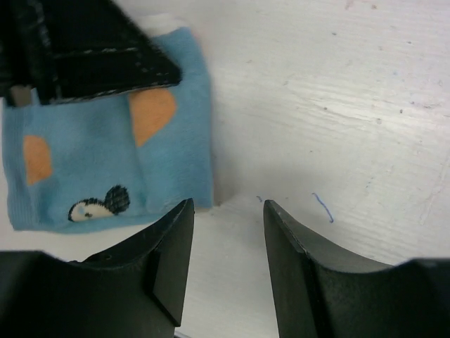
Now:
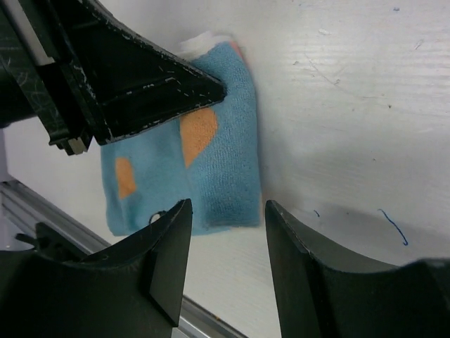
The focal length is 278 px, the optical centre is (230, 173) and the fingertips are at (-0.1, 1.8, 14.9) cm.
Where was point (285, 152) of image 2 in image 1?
[233, 142]
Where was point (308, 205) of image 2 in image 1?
[252, 190]
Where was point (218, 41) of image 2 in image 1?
[179, 25]
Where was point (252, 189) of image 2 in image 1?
[207, 172]
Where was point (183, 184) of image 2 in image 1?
[121, 168]
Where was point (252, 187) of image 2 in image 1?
[207, 170]
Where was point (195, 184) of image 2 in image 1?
[150, 163]
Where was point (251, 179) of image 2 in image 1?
[207, 162]
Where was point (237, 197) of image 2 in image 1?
[196, 178]
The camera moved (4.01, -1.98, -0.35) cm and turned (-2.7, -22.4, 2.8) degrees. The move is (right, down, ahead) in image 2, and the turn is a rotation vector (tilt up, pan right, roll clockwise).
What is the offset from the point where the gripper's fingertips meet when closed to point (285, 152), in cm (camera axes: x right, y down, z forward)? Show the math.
Same point in image 1: (233, 142)
Lens distortion: small
With the camera's turn undone = (233, 142) rotated by (2.7, 22.4, -2.8) degrees = (346, 122)
Shift in x = 346 - 285 = 61 px
Pixels from centre = 346 - 230 = 116 px
Depth = (focal length * move right - pixels from centre * move ahead) / shift = (278 * 4.01 - 116 * (-0.35)) / 61 = (1114.78 - (-40.6)) / 61 = 1155.38 / 61 = 18.9 cm
Right of the camera = (x - centre x) * depth / focal length = (285 - 230) * 18.9 / 278 = 3.7 cm
Down from the camera = (y - centre y) * depth / focal length = (152 - 173) * 18.9 / 278 = -1.4 cm
From the fingertips = (right, down, depth) - fingertips = (3.7, -1.4, 18.9) - (-0.1, 1.8, 14.9) = (3.8, -3.2, 4.0) cm
If I closed now, would that point be between the fingertips? no
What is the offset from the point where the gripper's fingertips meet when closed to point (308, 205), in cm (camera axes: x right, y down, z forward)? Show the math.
Same point in image 1: (252, 190)
Lens distortion: small
With the camera's turn undone = (252, 190) rotated by (2.7, 22.4, -2.8) degrees = (372, 174)
Shift in x = 372 - 308 = 64 px
Pixels from centre = 372 - 230 = 142 px
Depth = (focal length * move right - pixels from centre * move ahead) / shift = (278 * 4.01 - 142 * (-0.35)) / 64 = (1114.78 - (-49.7)) / 64 = 1164.48 / 64 = 18.2 cm
Right of the camera = (x - centre x) * depth / focal length = (308 - 230) * 18.2 / 278 = 5.1 cm
Down from the camera = (y - centre y) * depth / focal length = (205 - 173) * 18.2 / 278 = 2.1 cm
From the fingertips = (right, down, depth) - fingertips = (5.1, 2.1, 18.2) - (-0.1, 1.8, 14.9) = (5.2, 0.3, 3.3) cm
If I closed now, would that point be between the fingertips? no
